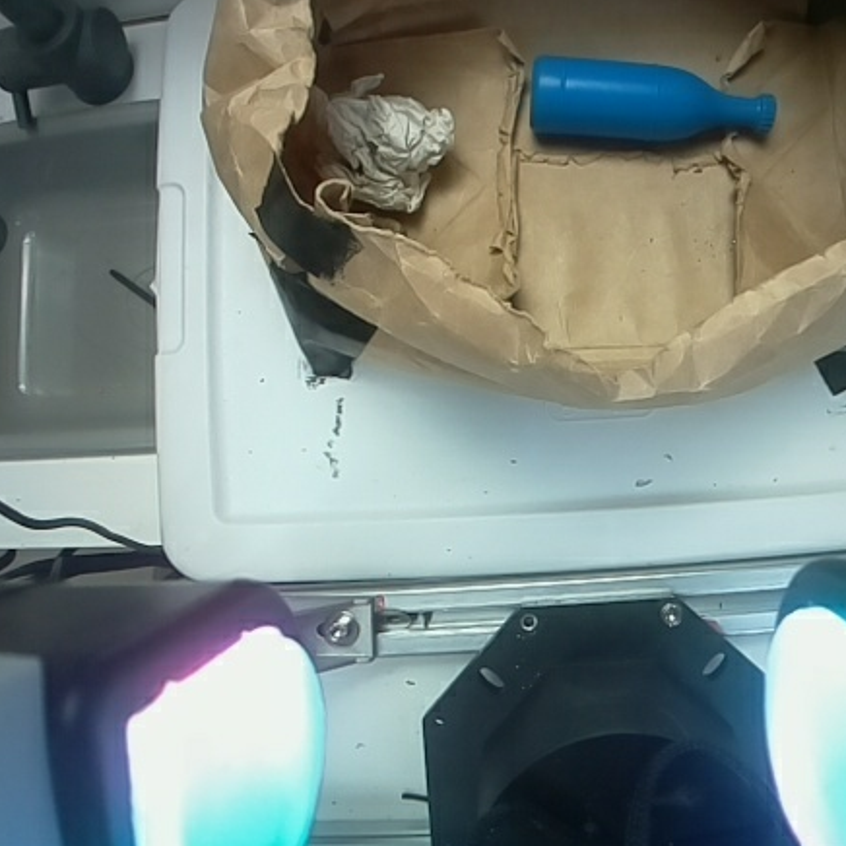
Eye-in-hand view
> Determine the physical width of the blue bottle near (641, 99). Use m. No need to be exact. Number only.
0.04
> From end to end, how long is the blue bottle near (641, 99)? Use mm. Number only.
116
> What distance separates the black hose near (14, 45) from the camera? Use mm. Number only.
291
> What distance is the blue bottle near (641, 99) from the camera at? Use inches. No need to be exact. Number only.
11
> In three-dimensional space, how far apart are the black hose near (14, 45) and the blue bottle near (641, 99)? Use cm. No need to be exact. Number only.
31
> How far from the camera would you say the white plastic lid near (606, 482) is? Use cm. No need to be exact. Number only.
30
